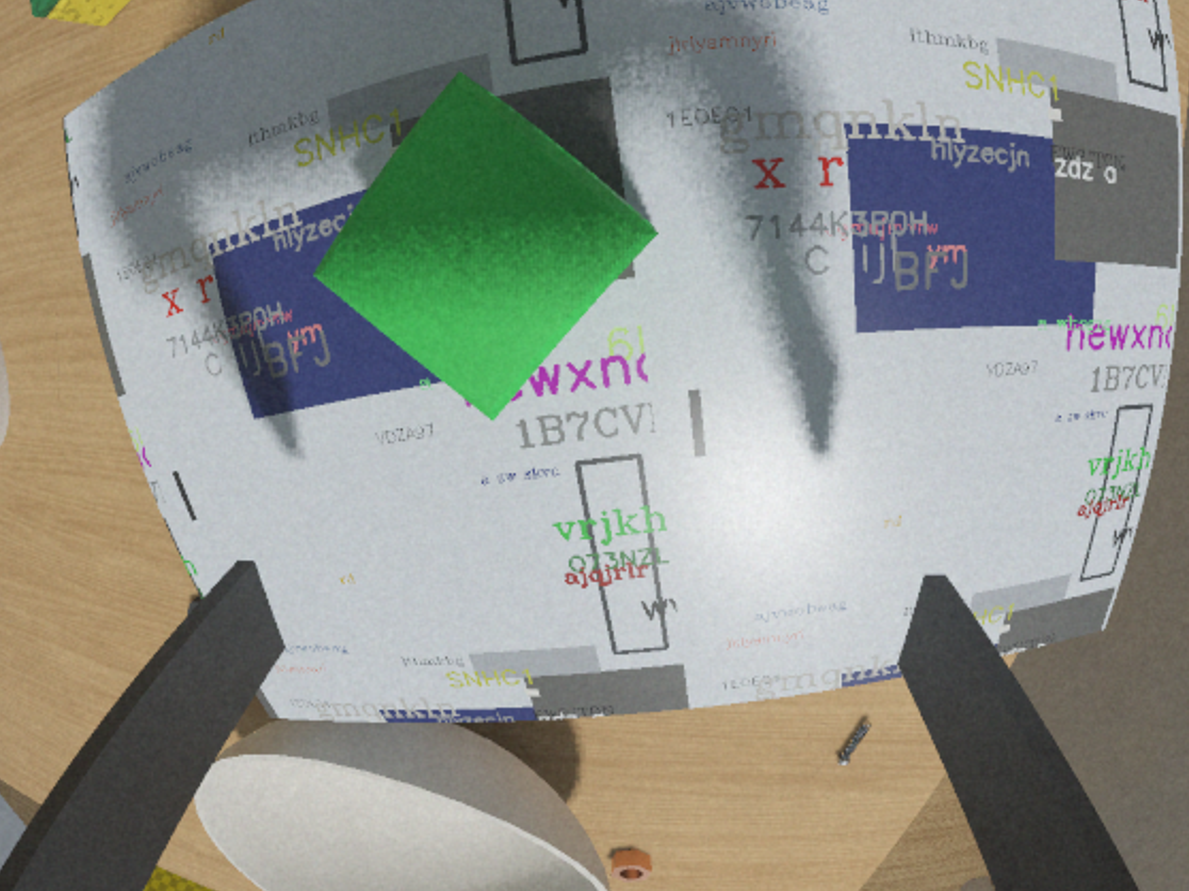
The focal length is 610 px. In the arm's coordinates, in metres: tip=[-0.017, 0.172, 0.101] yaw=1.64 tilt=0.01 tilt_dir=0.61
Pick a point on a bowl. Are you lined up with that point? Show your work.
Bowl: at (410, 843)
Where the gripper would land: (591, 504)
Gap right in the image ≈ -0.108 m
Gap up in the image ≈ -0.227 m
Image right, in the arm's axes = (cos(yaw), sin(yaw)) = (cos(1.64), sin(1.64)) = (-0.069, 0.998)
Image up, in the arm's axes = (-sin(yaw), cos(yaw)) = (-0.998, -0.069)
Move = gap right × image right + gap up × image up = -0.108 × (-0.069, 0.998) + (-0.227) × (-0.998, -0.069) = (0.234, -0.092) m
Goal = tip + move = (-0.017, 0.172) + (0.234, -0.092) = (0.217, 0.080) m
Distance to move = √(0.234² + (-0.092)²) = 0.251 m
Lined up (within 0.02 m)? 0.251 ≥ 0.02, so no
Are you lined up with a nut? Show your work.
Nut: at (631, 866)
Where the gripper would land: (591, 504)
Gap right in the image ≈ 0.008 m
Gap up in the image ≈ -0.237 m
Image right, in the arm's axes = (cos(yaw), sin(yaw)) = (cos(1.64), sin(1.64)) = (-0.069, 0.998)
Image up, in the arm's axes = (-sin(yaw), cos(yaw)) = (-0.998, -0.069)
Move = gap right × image right + gap up × image up = 0.008 × (-0.069, 0.998) + (-0.237) × (-0.998, -0.069) = (0.236, 0.024) m
Goal = tip + move = (-0.017, 0.172) + (0.236, 0.024) = (0.219, 0.196) m
Distance to move = √(0.236² + 0.024²) = 0.237 m
Lined up (within 0.02 m)? 0.237 ≥ 0.02, so no
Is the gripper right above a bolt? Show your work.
Bolt: at (853, 742)
Where the gripper would land: (591, 504)
Gap right in the image ≈ 0.103 m
Gap up in the image ≈ -0.145 m
Image right, in the arm's axes = (cos(yaw), sin(yaw)) = (cos(1.64), sin(1.64)) = (-0.069, 0.998)
Image up, in the arm's axes = (-sin(yaw), cos(yaw)) = (-0.998, -0.069)
Move = gap right × image right + gap up × image up = 0.103 × (-0.069, 0.998) + (-0.145) × (-0.998, -0.069) = (0.138, 0.113) m
Goal = tip + move = (-0.017, 0.172) + (0.138, 0.113) = (0.121, 0.285) m
Distance to move = √(0.138² + 0.113²) = 0.178 m
Lined up (within 0.02 m)? 0.178 ≥ 0.02, so no
